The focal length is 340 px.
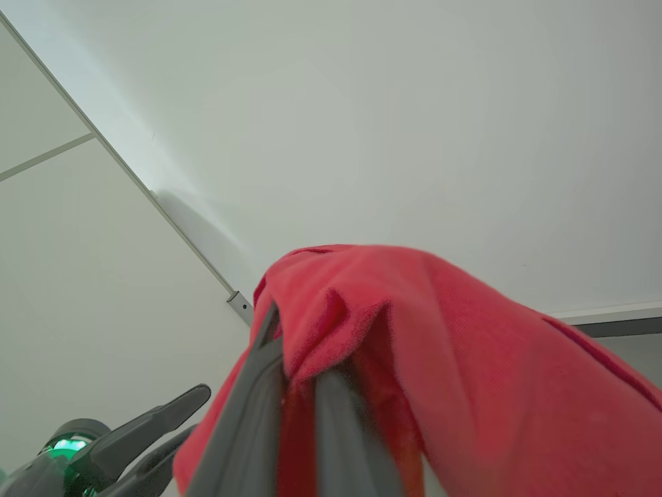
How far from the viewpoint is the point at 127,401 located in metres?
0.560

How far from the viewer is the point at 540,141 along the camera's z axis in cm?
51.8

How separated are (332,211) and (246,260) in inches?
14.86

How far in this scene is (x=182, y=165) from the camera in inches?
37.88

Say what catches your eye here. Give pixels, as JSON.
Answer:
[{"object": "red fabric", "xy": [486, 386]}]

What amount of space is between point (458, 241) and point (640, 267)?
0.283m

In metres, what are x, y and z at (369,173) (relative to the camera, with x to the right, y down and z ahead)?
(0.075, -0.148, 0.690)

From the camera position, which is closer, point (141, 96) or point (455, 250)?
point (455, 250)

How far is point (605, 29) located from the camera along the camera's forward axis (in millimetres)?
415

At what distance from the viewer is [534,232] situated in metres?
0.603

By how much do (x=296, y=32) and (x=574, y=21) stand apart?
1.313ft

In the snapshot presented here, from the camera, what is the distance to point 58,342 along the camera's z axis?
1.736 feet

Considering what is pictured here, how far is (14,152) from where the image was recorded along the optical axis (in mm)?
510

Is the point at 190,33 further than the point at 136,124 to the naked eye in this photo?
No

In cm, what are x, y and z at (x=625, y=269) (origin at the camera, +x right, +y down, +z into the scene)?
(48.2, 3.4, 56.4)

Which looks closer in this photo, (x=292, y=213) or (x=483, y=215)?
(x=483, y=215)

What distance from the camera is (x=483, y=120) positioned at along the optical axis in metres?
0.539

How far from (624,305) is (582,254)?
0.130 meters
